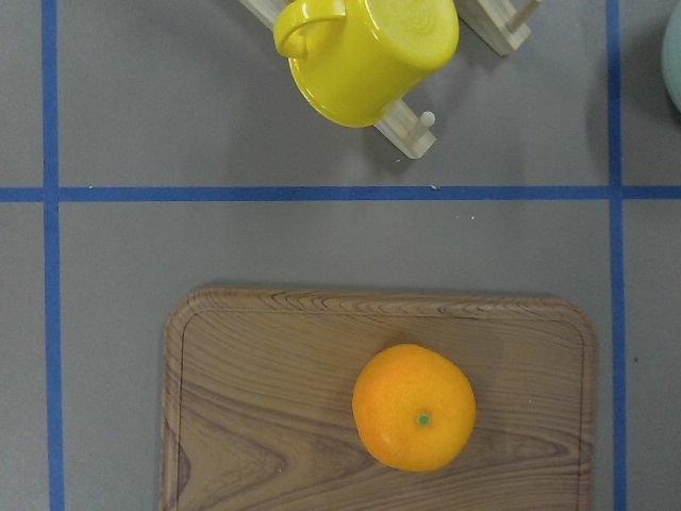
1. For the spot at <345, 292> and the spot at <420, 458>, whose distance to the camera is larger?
the spot at <345, 292>
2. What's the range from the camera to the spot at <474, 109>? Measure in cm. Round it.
33 cm
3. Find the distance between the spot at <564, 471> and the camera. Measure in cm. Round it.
32 cm
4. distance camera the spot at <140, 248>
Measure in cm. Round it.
32 cm
